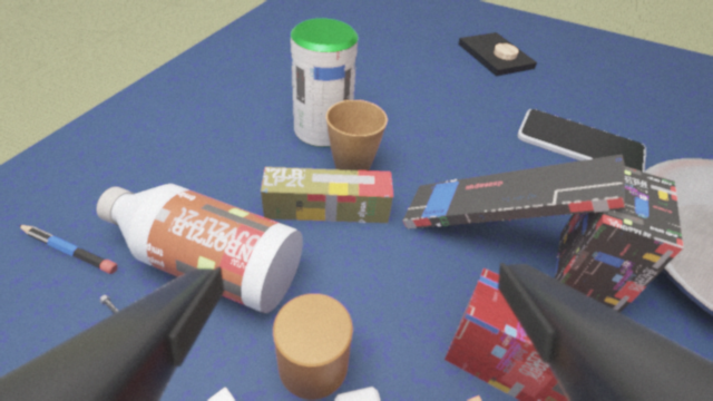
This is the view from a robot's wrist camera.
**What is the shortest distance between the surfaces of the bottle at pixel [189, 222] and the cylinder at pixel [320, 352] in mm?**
About 23mm.

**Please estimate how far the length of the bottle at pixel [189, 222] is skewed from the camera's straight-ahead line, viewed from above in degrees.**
About 72 degrees.

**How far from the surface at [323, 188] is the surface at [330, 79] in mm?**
About 114mm.

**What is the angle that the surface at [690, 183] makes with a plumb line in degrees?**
About 57 degrees.

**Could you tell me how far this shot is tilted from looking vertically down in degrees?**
About 44 degrees.

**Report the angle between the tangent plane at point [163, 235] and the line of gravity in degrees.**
About 46 degrees.

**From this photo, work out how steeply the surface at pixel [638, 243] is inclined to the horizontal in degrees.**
About 90 degrees.

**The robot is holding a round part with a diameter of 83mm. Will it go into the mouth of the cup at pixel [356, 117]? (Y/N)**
N.

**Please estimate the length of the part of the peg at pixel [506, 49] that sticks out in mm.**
About 8mm.

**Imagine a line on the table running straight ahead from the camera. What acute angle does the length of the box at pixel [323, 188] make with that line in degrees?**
About 85 degrees.

